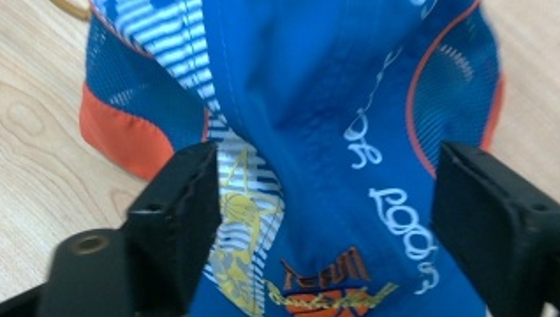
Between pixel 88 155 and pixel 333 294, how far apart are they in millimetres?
149

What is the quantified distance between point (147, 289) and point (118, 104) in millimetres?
114

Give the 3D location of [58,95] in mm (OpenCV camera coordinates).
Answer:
(-122, -35, 214)

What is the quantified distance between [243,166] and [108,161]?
10.9 centimetres

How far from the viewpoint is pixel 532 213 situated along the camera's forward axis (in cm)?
6.6

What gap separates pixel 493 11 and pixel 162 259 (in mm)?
228

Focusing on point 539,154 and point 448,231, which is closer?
point 448,231

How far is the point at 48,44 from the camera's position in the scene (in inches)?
8.64

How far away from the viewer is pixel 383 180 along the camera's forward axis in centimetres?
14.1

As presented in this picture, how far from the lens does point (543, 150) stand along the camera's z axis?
0.648 feet

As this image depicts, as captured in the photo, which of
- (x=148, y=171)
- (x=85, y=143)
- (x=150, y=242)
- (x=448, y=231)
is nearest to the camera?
(x=150, y=242)

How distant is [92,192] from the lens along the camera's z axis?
20.4 centimetres

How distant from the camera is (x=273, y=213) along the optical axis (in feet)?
0.43

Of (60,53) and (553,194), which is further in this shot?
(60,53)

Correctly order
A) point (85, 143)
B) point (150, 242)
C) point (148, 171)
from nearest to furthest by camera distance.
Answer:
point (150, 242)
point (148, 171)
point (85, 143)

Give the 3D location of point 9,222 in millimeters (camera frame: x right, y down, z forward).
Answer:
(-140, 33, 204)

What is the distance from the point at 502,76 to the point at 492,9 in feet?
0.14

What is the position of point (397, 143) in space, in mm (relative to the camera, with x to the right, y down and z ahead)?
(45, -6, 144)

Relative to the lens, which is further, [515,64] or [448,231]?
[515,64]

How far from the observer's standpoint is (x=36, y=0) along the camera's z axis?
22.4cm

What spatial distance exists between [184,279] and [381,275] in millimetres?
85

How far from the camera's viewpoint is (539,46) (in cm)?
20.7

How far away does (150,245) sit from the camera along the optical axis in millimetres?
70
